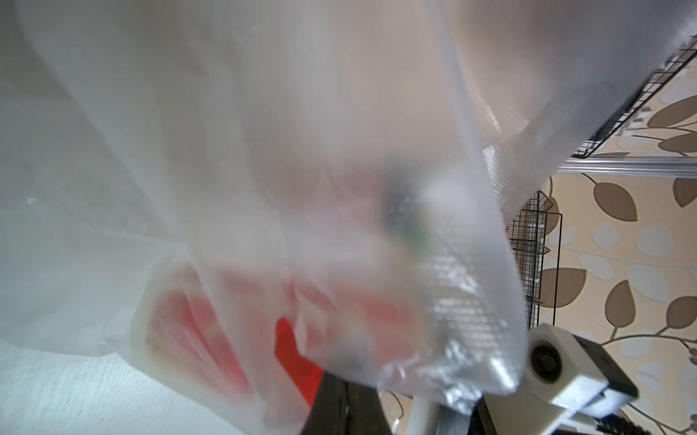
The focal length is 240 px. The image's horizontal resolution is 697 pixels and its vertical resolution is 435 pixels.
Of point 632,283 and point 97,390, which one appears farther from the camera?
point 632,283

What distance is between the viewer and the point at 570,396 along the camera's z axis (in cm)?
14.0

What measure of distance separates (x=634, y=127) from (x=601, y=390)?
0.356 metres

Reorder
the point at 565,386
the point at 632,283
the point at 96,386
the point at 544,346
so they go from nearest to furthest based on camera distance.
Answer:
the point at 565,386 → the point at 544,346 → the point at 96,386 → the point at 632,283

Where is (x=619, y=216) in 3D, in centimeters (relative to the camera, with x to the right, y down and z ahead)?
(71.0, 0.0, 63.2)

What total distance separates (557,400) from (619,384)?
0.039m

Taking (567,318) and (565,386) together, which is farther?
(567,318)

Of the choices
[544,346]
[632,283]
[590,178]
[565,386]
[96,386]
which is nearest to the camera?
[565,386]

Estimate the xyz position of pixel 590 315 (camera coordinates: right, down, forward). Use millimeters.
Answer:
(608, 233, 607)

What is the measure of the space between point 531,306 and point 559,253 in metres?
0.167

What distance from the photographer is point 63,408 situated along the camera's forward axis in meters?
0.176

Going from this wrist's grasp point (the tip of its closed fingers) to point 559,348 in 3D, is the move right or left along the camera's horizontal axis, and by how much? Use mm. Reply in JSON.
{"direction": "right", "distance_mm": 131}

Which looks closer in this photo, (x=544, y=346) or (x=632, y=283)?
(x=544, y=346)

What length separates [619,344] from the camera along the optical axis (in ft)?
1.886

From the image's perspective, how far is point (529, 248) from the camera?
0.639m

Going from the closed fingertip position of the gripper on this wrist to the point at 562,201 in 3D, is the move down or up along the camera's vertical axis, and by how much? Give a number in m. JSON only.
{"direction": "up", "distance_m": 0.090}

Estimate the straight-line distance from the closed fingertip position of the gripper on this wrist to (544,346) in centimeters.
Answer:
14.7

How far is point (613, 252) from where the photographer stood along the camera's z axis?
61.9 cm

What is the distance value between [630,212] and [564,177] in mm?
160

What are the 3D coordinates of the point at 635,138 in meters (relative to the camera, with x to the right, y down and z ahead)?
(0.671, -0.171, 0.565)

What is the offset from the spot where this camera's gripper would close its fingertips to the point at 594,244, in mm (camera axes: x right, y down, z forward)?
(650, 18, 543)

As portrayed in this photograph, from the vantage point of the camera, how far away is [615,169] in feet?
2.125

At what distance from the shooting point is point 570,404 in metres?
0.143

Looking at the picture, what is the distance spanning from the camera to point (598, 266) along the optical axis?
0.624 meters

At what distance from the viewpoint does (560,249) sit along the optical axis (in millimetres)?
662

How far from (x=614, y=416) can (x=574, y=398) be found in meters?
0.045
